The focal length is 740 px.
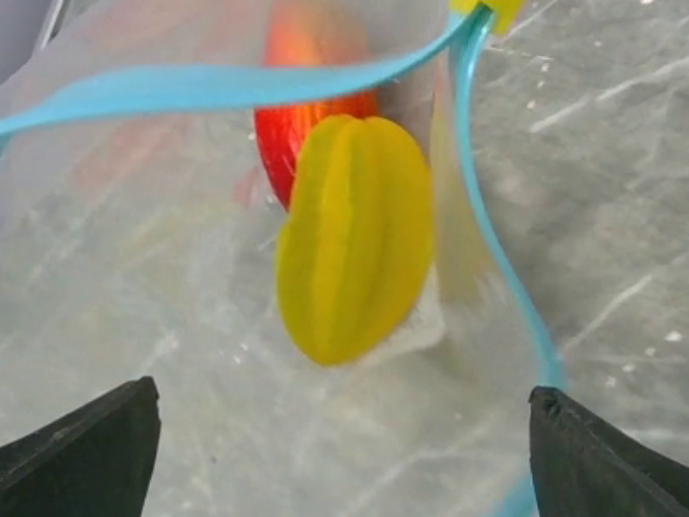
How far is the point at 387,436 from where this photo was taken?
13.24 inches

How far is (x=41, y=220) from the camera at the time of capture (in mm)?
478

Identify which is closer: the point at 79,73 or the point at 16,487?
the point at 16,487

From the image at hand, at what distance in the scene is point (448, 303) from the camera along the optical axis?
32.6 cm

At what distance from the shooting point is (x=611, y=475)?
9.4cm

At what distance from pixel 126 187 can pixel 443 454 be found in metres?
0.243

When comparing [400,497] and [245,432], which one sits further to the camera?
[245,432]

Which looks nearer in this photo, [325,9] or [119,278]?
[325,9]

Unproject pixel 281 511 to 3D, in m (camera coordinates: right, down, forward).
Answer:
(-0.032, 0.127, 0.365)

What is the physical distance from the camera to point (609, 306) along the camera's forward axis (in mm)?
289

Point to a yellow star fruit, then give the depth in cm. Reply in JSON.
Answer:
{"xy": [354, 233], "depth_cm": 26.7}

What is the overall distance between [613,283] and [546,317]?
0.098 ft

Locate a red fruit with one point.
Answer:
(293, 136)

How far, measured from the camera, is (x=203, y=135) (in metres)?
0.408

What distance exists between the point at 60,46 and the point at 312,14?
7.68 inches

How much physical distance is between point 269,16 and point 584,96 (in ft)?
0.568

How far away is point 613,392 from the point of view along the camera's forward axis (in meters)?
0.285

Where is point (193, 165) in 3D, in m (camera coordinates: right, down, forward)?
(-0.083, -0.050, 0.411)

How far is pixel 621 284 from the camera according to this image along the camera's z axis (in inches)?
11.29
